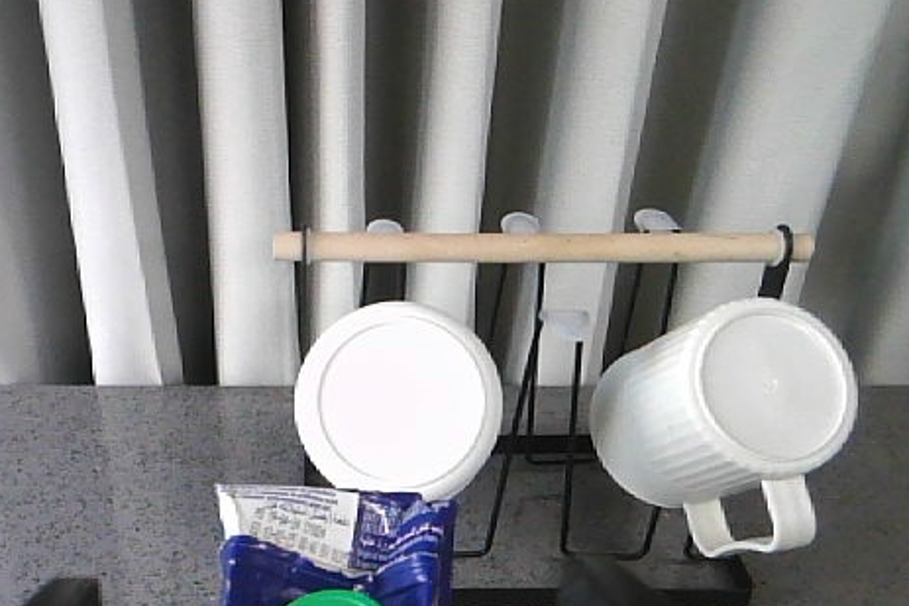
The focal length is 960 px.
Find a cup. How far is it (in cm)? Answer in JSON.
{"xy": [739, 399], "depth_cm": 39.1}
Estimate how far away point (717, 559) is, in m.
0.514
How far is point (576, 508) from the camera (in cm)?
54.8
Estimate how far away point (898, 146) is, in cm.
60.0
